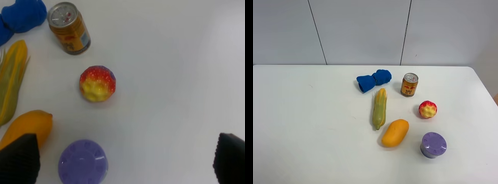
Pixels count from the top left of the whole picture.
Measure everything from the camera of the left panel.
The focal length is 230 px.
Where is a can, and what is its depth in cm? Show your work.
Position in the image: (69, 33)
Edges: (56, 36), (82, 19)
Apparent size = √((82 − 56)² + (36 − 19)²) = 31 px
True size ≈ 5.7 cm
Distance = focal length × true size / apparent size = 230 × 5.7 / 31 = 42.3 cm
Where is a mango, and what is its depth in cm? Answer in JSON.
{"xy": [26, 124], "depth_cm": 37.1}
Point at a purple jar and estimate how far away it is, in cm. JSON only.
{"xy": [83, 162], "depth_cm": 32.9}
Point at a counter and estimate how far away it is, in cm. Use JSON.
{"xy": [172, 76], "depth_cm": 44.8}
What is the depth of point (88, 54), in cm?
49.6
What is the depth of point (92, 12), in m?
0.549
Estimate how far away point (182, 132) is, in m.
0.399
